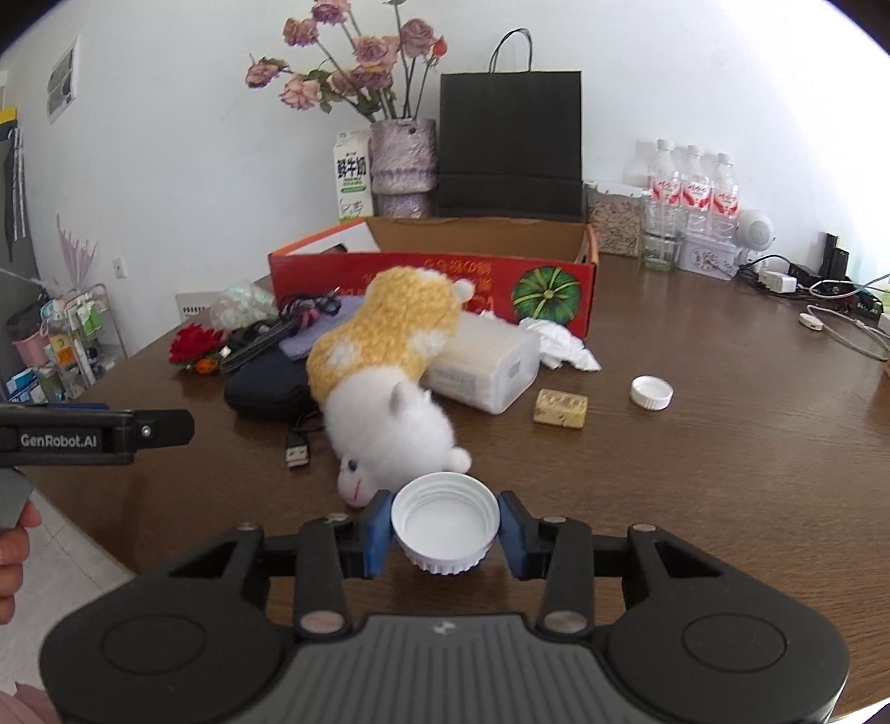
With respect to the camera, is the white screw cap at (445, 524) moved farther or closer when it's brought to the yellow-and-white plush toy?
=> farther
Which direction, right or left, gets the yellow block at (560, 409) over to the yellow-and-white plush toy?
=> left
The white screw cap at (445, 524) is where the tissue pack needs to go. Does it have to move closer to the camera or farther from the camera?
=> closer
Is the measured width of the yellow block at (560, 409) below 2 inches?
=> yes
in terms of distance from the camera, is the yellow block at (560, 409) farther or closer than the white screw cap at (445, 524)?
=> farther
